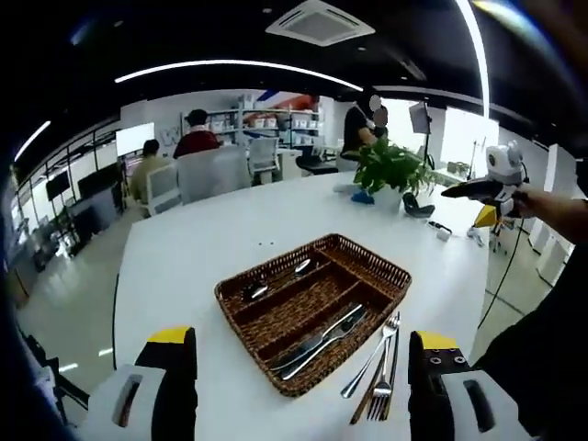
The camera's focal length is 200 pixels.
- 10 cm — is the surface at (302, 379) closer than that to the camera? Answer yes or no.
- No
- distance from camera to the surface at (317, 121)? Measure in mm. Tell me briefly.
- The surface at (317, 121) has a depth from the camera of 4916 mm.
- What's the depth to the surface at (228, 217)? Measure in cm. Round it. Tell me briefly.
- Looking through the camera, the surface at (228, 217) is about 73 cm away.
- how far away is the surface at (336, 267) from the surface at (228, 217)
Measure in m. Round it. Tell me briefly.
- The distance separating the surface at (228, 217) and the surface at (336, 267) is roughly 0.50 m.
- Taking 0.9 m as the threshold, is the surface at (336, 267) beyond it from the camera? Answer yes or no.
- No
